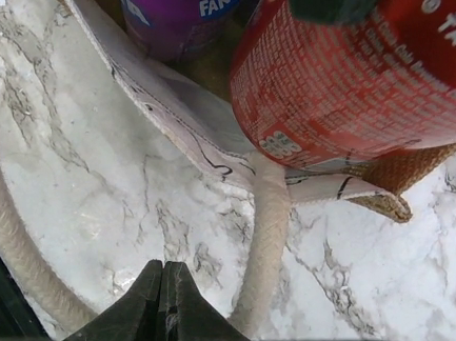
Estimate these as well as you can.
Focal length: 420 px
Q: How much more must the gripper move forward for its fingers to be level with the purple beverage can seen at x=178, y=4 in cm?
A: roughly 8.7cm
